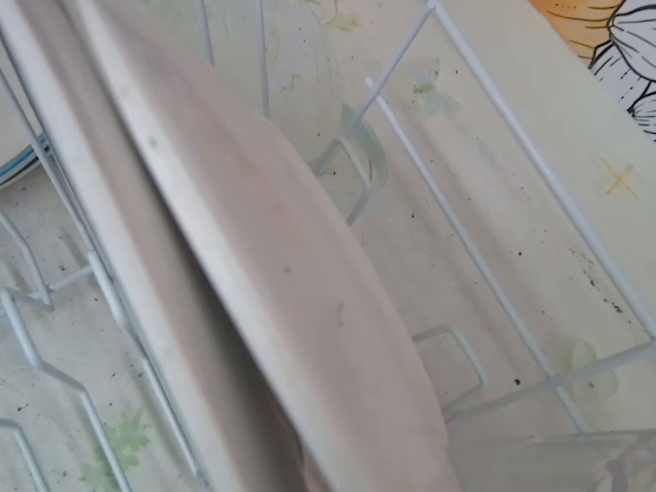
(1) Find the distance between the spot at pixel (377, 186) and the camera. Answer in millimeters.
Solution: The spot at pixel (377, 186) sits about 292 millimeters away.
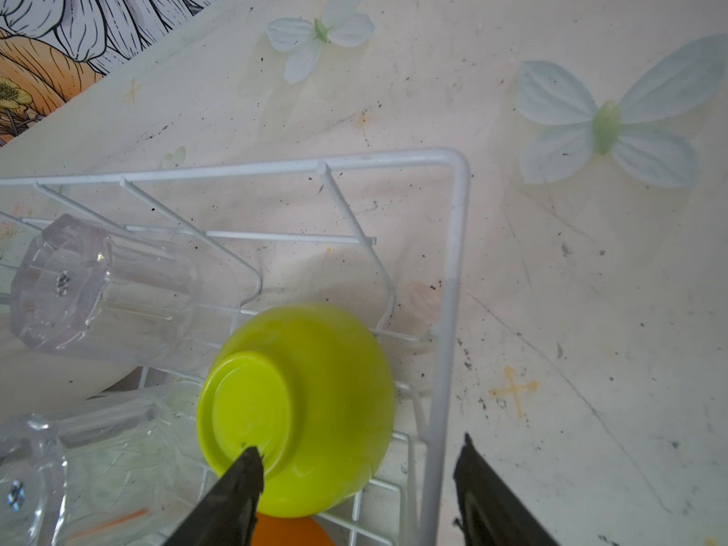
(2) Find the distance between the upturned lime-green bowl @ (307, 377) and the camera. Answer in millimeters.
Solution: The upturned lime-green bowl @ (307, 377) sits about 134 millimeters away.
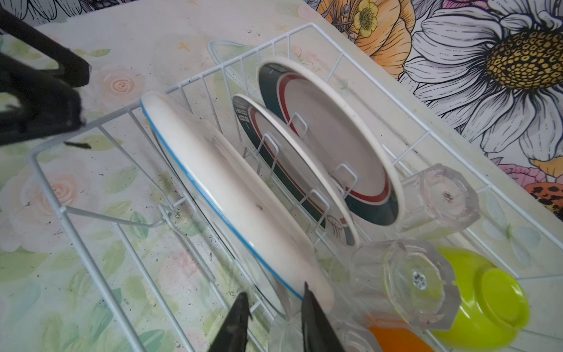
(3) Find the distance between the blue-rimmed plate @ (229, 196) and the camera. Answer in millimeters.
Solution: The blue-rimmed plate @ (229, 196) sits about 85 millimeters away.
